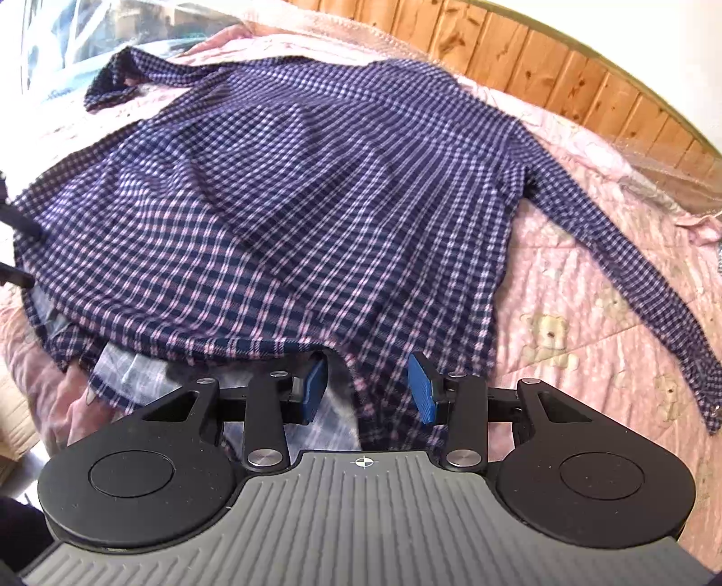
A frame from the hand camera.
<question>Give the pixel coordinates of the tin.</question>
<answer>I can't tell, because I don't see any tin.</answer>
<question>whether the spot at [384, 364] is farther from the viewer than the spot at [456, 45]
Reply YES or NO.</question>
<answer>NO</answer>
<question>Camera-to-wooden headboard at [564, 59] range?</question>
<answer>The camera is separated from the wooden headboard at [564, 59] by 49.1 cm.</answer>
